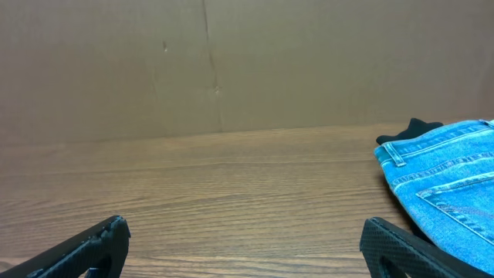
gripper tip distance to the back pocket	338 millimeters.
